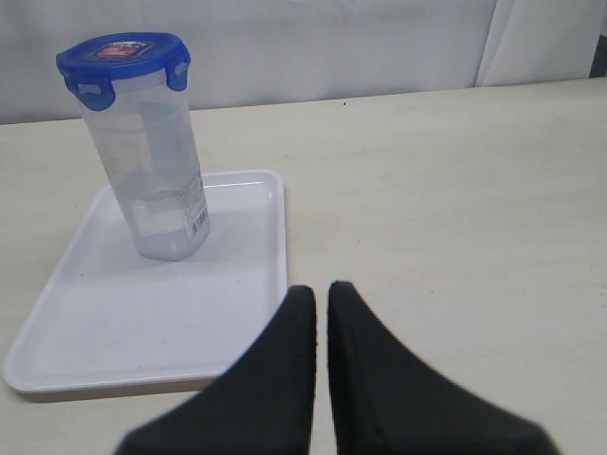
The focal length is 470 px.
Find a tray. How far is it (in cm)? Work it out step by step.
Position in the image: (119, 318)
Opposite edges: (44, 290), (286, 269)
Apparent span = sqrt((286 - 44)**2 + (290 - 269)**2) = 243 px
Actual span ~ 19.7 cm
Depth = focal length * actual span / apparent span = 470 * 19.7 / 243 = 38.1 cm
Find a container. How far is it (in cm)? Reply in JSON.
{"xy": [127, 78], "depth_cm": 30.5}
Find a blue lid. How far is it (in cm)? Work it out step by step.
Position in the image: (100, 61)
Opposite edges: (66, 82), (187, 51)
Apparent span = sqrt((187 - 66)**2 + (82 - 51)**2) = 125 px
Actual span ~ 8.2 cm
Depth = focal length * actual span / apparent span = 470 * 8.2 / 125 = 30.8 cm
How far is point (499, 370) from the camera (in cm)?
31.3
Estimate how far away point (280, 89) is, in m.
0.700
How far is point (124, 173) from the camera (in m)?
0.358
